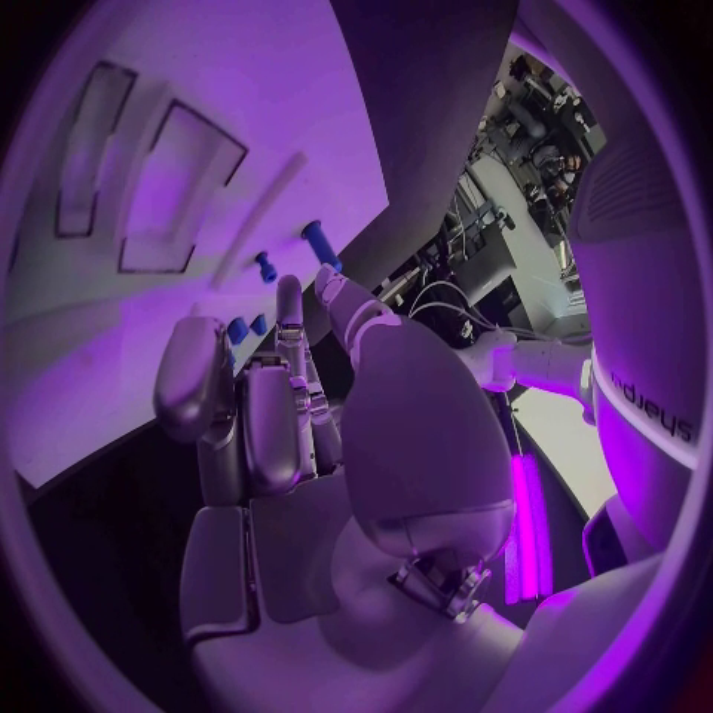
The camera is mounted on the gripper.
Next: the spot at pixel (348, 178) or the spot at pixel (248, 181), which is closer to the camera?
the spot at pixel (248, 181)

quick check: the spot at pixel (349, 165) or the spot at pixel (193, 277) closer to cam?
the spot at pixel (193, 277)

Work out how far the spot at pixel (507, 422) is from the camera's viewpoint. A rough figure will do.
56 centimetres

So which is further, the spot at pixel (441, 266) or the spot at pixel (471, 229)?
the spot at pixel (471, 229)

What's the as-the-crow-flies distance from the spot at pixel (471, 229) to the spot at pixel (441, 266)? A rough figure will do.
83 centimetres

